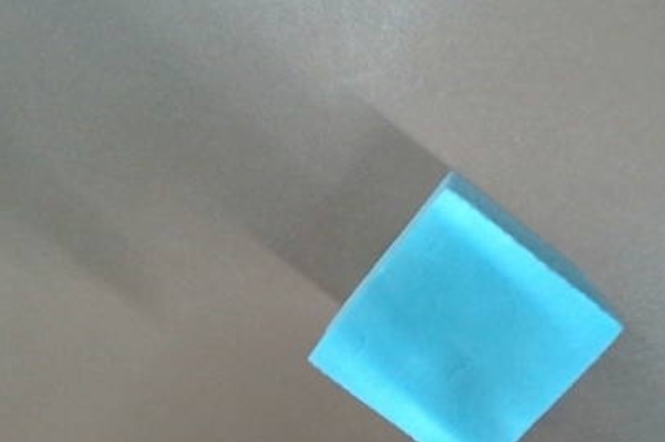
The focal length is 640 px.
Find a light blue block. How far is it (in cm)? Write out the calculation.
Location: (472, 325)
Edges: (379, 263), (554, 403)
Size in the image = √((554 − 379)² + (403 − 263)²) = 224 px
Physical size ≈ 6.0 cm
Distance from the camera = focal length × physical size / size in the image = 640 × 6.0 / 224 = 17.1 cm
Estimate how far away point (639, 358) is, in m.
0.23
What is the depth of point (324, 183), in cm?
22.2
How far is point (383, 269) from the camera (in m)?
0.17
